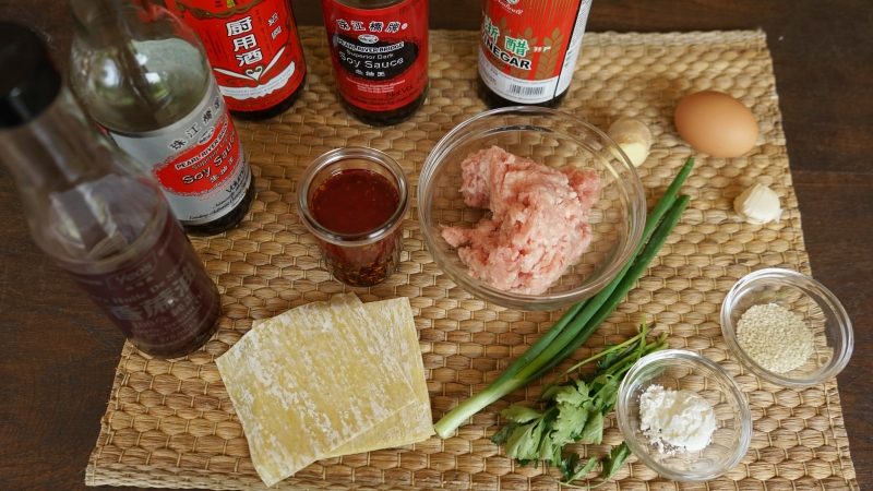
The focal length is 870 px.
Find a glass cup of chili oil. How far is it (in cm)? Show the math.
Location: (356, 213)
Endpoints: (345, 148), (368, 285)
Size in pixels = √((368 − 345)² + (285 − 148)²) = 139 px
True size ≈ 7.8 cm
Distance = focal length × true size / size in pixels = 870 × 7.8 / 139 = 48.8 cm
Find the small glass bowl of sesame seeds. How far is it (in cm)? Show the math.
Location: (787, 327)
Endpoints: (727, 295), (848, 361)
Size in pixels = √((848 − 727)² + (361 − 295)²) = 138 px
True size ≈ 8.2 cm
Distance = focal length × true size / size in pixels = 870 × 8.2 / 138 = 51.7 cm
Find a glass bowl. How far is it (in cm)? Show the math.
Location: (549, 151)
Endpoints: (422, 170), (643, 225)
Size in pixels = √((643 − 422)² + (225 − 170)²) = 228 px
True size ≈ 13.9 cm
Distance = focal length × true size / size in pixels = 870 × 13.9 / 228 = 53.0 cm
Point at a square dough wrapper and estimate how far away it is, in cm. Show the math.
Location: (312, 384)
Endpoints: (242, 423), (395, 345)
Size in pixels = √((395 − 242)² + (423 − 345)²) = 172 px
True size ≈ 9.5 cm
Distance = focal length × true size / size in pixels = 870 × 9.5 / 172 = 48.1 cm
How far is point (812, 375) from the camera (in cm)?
50.3
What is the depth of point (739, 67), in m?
0.600
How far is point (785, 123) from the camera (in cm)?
59.1
